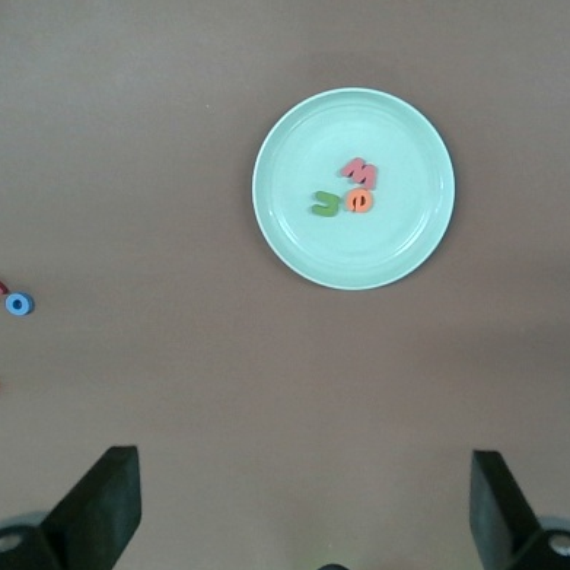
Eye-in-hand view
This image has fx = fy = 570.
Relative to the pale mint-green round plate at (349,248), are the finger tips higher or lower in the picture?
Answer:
lower
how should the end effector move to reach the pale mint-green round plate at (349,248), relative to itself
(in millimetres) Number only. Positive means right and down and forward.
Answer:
[16, -19, 429]
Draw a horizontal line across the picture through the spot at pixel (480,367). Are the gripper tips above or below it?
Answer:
below
